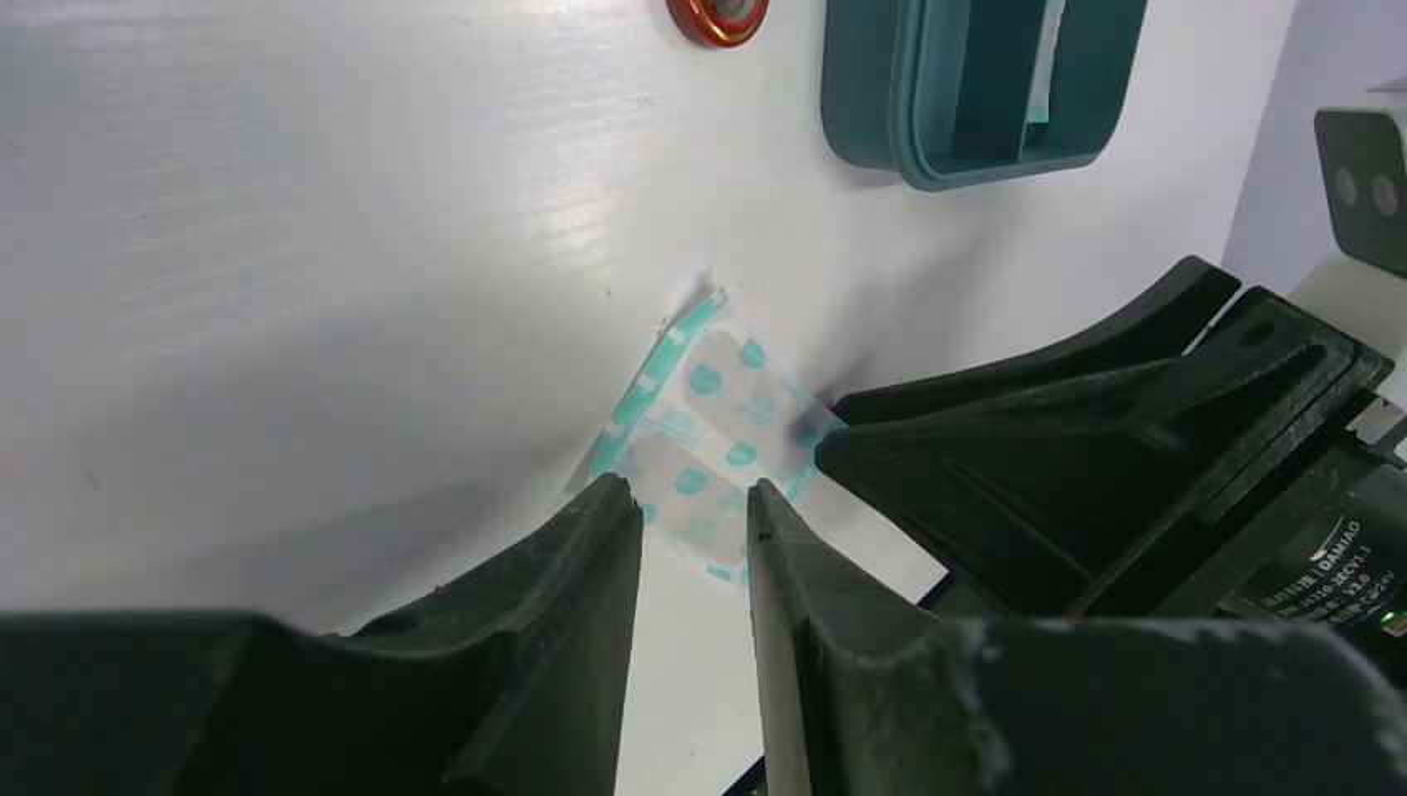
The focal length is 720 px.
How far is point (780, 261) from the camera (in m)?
0.202
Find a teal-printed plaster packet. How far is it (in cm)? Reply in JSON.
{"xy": [715, 427], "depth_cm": 20.3}
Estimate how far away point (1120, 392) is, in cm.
18.4
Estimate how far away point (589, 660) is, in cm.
9.3
